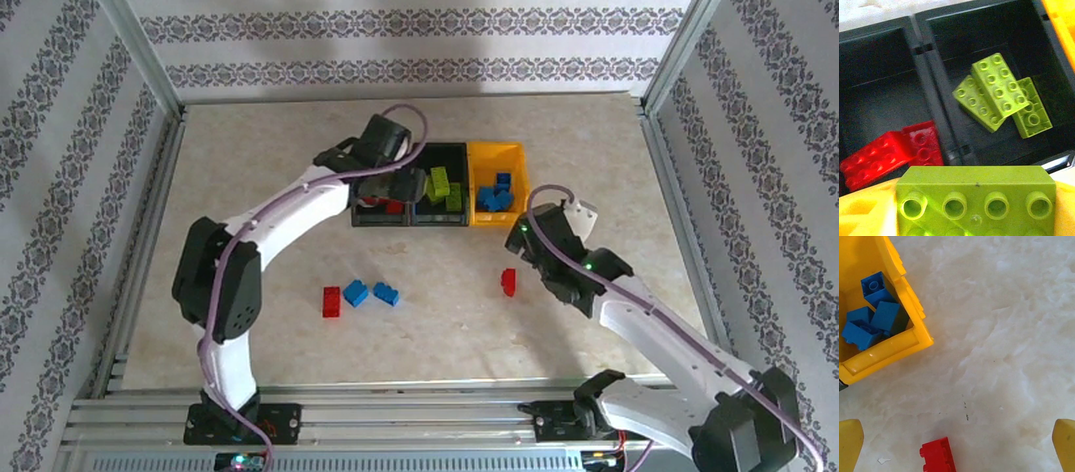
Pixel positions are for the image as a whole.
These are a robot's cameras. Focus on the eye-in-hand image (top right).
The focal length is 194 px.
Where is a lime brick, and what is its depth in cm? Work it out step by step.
Position in the image: (977, 194)
Edges: (897, 201), (1055, 201)
Size in the image = 1055 - 897 = 158 px
Actual size ≈ 6.0 cm
Distance = focal length × actual size / size in the image = 194 × 6.0 / 158 = 7.4 cm
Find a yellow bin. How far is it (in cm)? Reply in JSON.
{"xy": [1066, 29], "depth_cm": 17.8}
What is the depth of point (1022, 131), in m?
0.217
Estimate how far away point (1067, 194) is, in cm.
7.4
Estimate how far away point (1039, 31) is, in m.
0.185
